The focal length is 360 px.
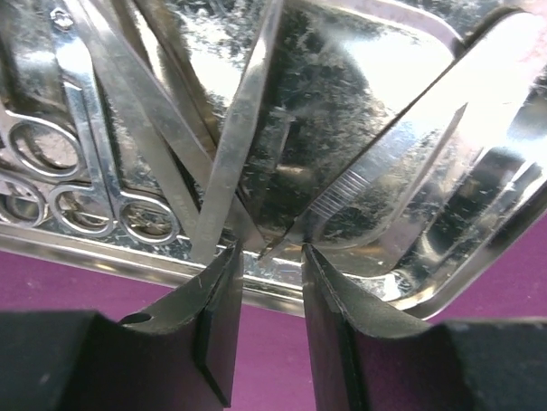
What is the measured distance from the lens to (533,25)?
87mm

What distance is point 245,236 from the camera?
14.6 centimetres

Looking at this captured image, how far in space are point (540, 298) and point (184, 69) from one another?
0.583 ft

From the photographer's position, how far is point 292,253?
15.1cm

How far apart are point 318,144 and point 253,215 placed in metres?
0.04

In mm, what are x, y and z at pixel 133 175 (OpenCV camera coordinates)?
(-52, -11, 132)

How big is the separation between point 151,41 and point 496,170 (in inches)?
4.45

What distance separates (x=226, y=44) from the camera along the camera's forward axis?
0.10m

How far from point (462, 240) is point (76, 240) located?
0.16 m

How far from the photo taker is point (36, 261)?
0.569 feet

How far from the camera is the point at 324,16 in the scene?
0.09 metres

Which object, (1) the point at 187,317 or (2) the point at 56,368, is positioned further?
(1) the point at 187,317

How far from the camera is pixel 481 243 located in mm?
133

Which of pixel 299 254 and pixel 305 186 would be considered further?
pixel 299 254

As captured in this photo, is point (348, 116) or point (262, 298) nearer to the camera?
point (348, 116)

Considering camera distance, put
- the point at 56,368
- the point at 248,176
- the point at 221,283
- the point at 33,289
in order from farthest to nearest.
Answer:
1. the point at 33,289
2. the point at 248,176
3. the point at 221,283
4. the point at 56,368

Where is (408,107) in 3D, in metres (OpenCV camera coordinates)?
(0.039, -0.029, 0.103)

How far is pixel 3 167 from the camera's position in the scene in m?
0.13

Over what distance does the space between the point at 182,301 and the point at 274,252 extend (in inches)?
2.68

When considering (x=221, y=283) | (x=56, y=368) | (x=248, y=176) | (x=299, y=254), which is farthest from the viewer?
(x=299, y=254)

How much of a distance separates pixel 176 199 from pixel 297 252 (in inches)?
2.12

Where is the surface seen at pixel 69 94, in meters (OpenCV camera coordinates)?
(-0.064, -0.035, 0.111)

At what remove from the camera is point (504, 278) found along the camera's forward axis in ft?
0.50
